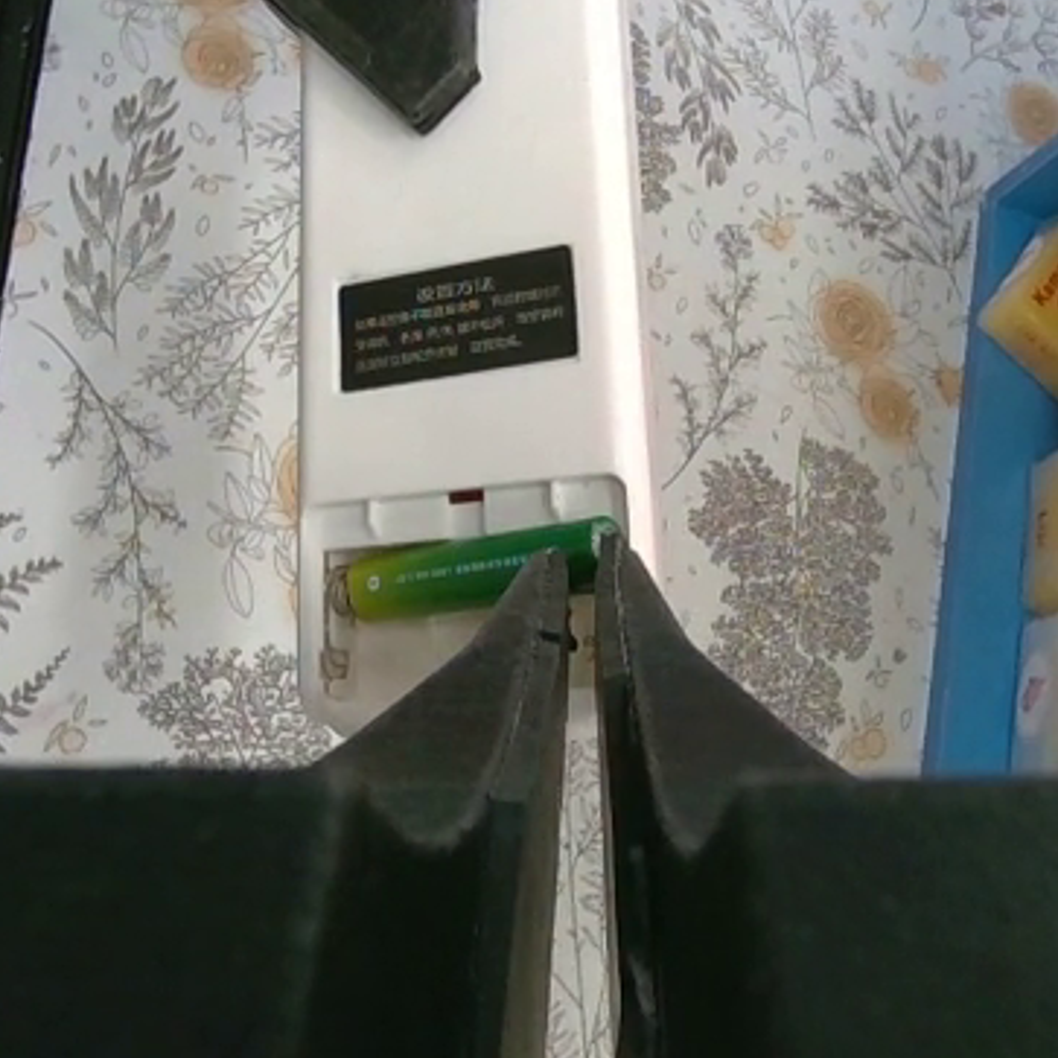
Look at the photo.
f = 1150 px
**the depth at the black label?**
roughly 16.6 cm

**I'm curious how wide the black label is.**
roughly 1.6 cm

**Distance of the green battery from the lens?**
roughly 15.9 cm

